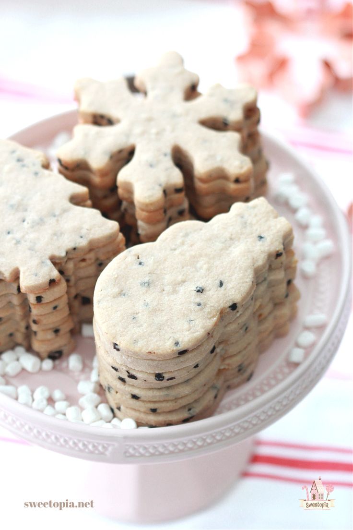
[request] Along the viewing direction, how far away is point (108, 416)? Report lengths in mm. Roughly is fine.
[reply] 445
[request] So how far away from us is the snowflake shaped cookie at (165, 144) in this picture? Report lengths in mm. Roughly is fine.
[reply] 472
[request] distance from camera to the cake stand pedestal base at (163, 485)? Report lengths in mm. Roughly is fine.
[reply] 496
